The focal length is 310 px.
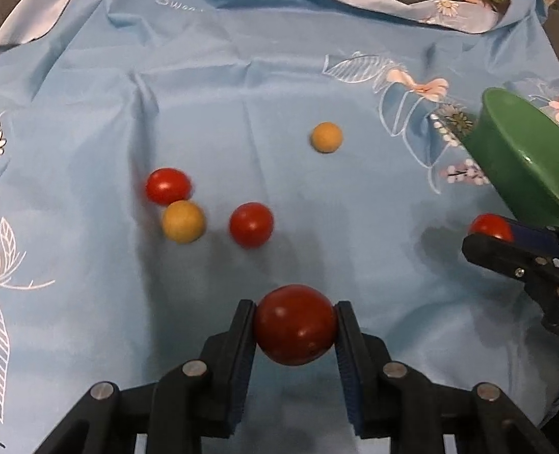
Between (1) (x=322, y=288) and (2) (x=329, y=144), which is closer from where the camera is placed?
(1) (x=322, y=288)

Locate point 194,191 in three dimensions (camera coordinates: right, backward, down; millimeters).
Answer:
(-59, -213, -25)

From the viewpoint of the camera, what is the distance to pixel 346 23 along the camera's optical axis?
456 millimetres

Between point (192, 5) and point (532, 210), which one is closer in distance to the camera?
point (532, 210)

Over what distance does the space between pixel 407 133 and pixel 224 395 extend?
301 mm

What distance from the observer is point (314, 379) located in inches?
5.54

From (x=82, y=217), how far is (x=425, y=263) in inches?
9.55

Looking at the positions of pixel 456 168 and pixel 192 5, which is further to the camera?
pixel 192 5

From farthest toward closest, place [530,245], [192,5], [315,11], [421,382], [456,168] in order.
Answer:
1. [315,11]
2. [192,5]
3. [456,168]
4. [530,245]
5. [421,382]

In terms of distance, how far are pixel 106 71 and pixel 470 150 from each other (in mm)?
351

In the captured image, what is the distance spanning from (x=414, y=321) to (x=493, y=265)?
0.06 meters

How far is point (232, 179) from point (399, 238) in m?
0.13

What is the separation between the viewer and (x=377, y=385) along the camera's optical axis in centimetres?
7.1

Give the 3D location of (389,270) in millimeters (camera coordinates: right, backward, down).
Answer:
(74, -202, 30)

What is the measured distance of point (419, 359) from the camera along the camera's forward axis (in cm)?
14.4

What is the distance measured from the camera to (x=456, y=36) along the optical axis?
1.602ft

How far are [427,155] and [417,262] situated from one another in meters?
0.12

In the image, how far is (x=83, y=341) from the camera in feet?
0.46

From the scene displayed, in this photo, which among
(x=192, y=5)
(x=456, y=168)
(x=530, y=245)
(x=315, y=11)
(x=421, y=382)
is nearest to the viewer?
(x=421, y=382)

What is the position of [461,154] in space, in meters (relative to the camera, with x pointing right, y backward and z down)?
(0.166, -0.246, -0.067)

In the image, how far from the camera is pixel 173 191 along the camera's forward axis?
0.630 feet

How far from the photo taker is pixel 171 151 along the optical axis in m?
0.23

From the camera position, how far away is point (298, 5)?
471mm
